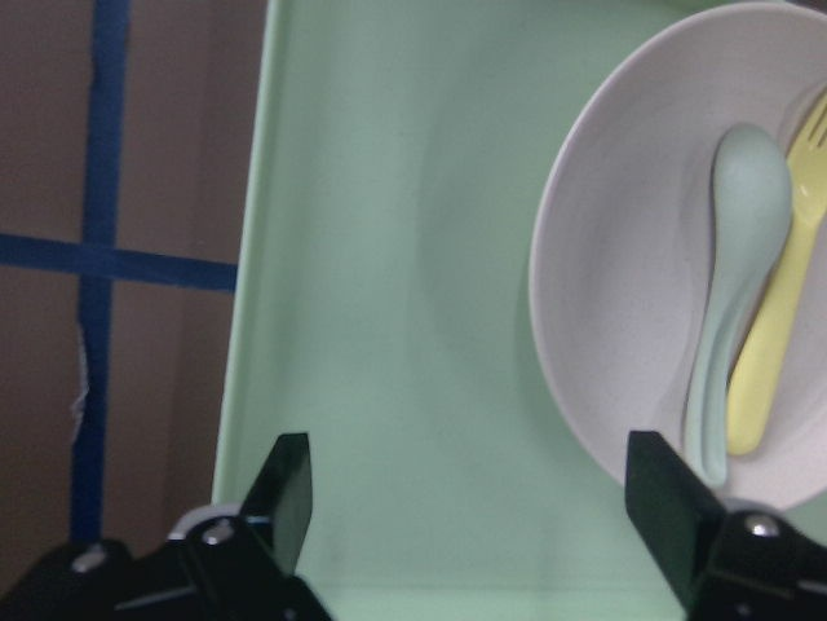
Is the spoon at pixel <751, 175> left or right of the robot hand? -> right
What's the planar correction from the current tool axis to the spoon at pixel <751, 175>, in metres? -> right by 0.105 metres, up by 0.073 metres
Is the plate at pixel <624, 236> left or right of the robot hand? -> right
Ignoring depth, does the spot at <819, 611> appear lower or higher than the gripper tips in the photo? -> lower
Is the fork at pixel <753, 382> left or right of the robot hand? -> right
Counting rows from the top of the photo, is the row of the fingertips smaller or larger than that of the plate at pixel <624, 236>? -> larger
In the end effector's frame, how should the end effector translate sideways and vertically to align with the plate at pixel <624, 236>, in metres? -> right by 0.060 metres, up by 0.051 metres
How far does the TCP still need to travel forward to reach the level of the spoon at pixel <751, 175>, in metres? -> roughly 0.079 metres
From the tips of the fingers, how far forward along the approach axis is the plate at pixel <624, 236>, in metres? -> roughly 0.076 metres
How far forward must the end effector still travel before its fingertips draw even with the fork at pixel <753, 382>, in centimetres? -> roughly 8.2 centimetres
